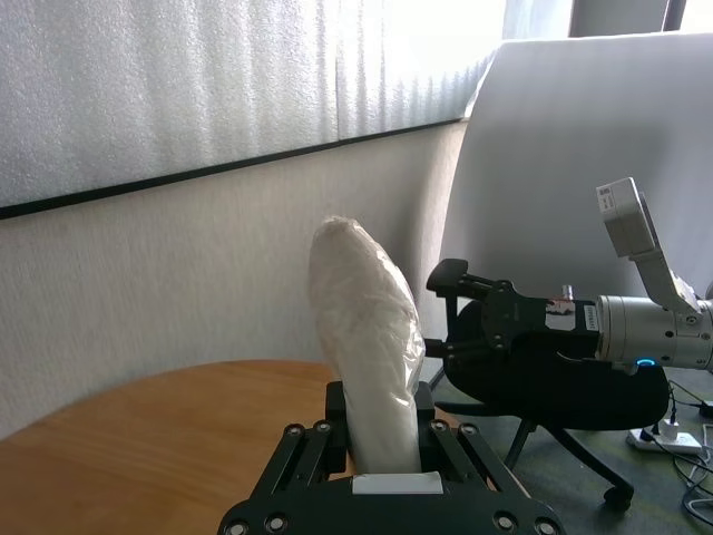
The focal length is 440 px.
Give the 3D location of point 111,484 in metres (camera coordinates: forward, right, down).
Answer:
(0.418, -0.231, 0.205)

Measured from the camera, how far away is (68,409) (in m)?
0.518

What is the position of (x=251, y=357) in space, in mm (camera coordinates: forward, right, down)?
(798, -183, 155)

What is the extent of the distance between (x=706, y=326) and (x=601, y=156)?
3.317ft

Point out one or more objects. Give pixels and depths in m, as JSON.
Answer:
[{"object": "office chair", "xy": [558, 389], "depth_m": 1.009}]

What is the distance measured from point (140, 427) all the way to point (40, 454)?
0.097 meters

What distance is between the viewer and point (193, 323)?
66.9 cm

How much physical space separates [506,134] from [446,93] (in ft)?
0.728

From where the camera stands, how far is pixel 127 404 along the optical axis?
0.524 meters

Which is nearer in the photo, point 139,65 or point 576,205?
point 139,65

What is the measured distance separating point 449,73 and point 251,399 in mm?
1069

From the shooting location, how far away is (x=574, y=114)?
1216 mm

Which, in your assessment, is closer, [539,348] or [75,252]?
[539,348]

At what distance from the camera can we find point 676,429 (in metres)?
1.435

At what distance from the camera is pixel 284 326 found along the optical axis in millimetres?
862

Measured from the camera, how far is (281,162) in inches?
29.88

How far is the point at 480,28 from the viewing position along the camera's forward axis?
4.374 feet
